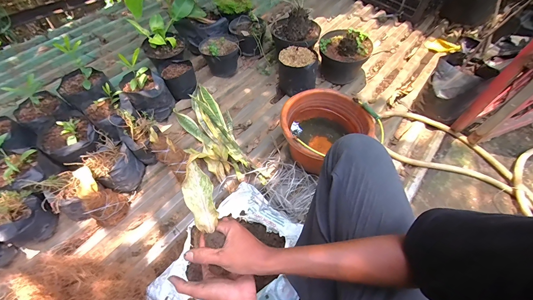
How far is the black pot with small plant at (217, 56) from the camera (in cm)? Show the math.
Endpoints: (223, 34), (223, 77)
True size ≈ 19.6 cm
Size in the image = 77 − 34 = 43 px
Focal length ≈ 250 px
Depth = focal length × true size ÷ size in the image = 250 × 19.6 ÷ 43 = 114.0 cm
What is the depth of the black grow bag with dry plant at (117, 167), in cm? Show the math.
Endpoints: (97, 150), (136, 190)
True size ≈ 18.4 cm
Size in the image = √((136 − 97)² + (190 − 150)²) = 56 px
Depth = focal length × true size ÷ size in the image = 250 × 18.4 ÷ 56 = 82.1 cm
